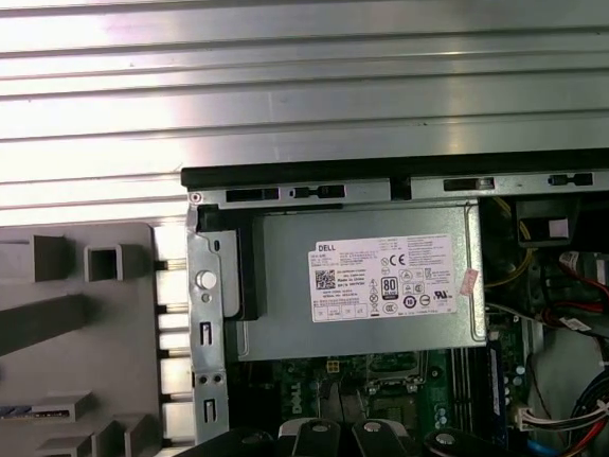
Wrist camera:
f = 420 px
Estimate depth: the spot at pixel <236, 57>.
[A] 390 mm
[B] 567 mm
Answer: A
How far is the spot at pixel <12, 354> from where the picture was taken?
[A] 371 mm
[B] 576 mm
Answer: A
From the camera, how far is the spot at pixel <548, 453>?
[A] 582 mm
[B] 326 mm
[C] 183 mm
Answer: B
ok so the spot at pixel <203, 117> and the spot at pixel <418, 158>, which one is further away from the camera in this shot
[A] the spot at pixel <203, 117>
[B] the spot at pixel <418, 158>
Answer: A
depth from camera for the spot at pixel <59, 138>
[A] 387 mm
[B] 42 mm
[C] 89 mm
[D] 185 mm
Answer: A
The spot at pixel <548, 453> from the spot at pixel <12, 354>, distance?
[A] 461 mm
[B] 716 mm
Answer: A
